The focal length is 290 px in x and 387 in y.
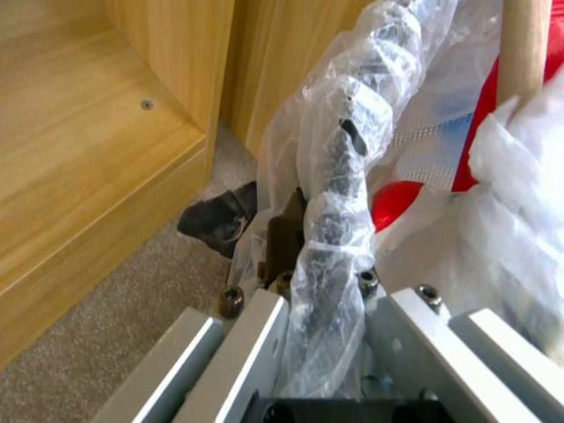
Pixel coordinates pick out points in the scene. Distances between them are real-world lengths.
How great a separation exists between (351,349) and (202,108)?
1.007 ft

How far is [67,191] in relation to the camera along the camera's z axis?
276 millimetres

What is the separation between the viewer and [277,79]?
0.39 meters

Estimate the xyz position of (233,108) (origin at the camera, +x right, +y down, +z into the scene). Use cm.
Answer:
(-7.7, -12.7, 46.3)

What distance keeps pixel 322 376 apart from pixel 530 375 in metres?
0.05

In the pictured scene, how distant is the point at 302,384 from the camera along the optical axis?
0.09 meters

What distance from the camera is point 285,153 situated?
14.5 centimetres

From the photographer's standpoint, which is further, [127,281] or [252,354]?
[127,281]

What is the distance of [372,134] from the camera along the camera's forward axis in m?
0.12

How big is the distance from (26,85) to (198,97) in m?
0.18

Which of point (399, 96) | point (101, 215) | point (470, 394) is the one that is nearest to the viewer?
point (470, 394)

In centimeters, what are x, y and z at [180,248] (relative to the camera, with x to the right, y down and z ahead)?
(-13.6, 3.5, 38.7)

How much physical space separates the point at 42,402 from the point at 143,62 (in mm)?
311

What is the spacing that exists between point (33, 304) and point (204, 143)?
0.21m

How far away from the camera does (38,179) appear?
272mm

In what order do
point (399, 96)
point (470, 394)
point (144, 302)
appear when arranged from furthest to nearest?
point (144, 302), point (399, 96), point (470, 394)

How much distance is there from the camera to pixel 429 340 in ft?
0.24

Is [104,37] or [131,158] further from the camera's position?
[104,37]

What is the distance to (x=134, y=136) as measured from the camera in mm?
325

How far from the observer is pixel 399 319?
0.08m

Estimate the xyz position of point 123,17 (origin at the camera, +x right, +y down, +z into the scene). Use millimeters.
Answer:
(-203, -188, 365)

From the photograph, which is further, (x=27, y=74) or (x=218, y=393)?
(x=27, y=74)

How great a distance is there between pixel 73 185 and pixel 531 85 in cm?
34.7
